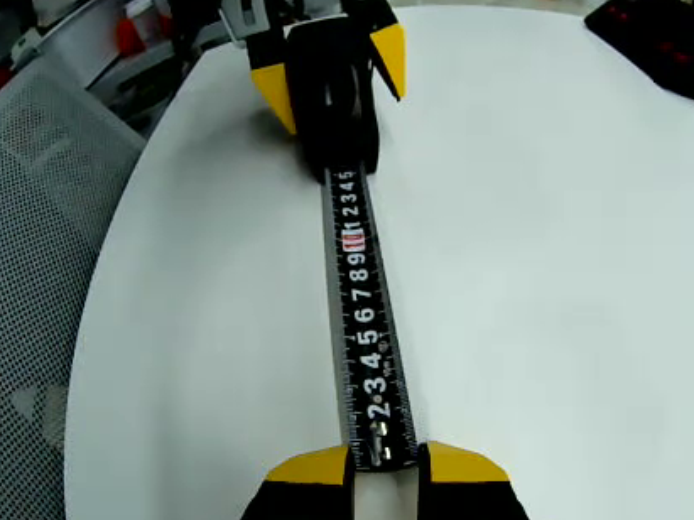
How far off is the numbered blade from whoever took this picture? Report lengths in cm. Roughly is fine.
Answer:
approximately 15 centimeters
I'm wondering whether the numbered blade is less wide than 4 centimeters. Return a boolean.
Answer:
true
